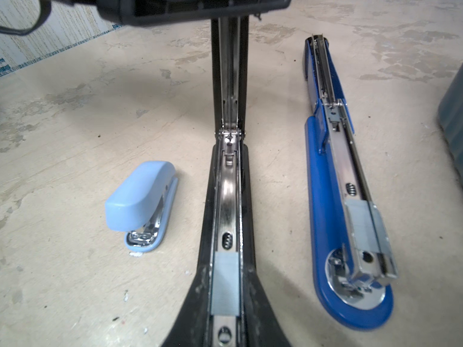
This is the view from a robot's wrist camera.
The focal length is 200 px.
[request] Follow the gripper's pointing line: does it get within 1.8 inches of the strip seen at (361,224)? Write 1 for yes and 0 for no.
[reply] 0
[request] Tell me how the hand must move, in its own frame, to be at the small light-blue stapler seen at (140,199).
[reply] left 2 inches, up 1 inch, forward 2 inches
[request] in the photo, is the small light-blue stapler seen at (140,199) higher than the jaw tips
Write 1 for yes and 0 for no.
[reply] 1
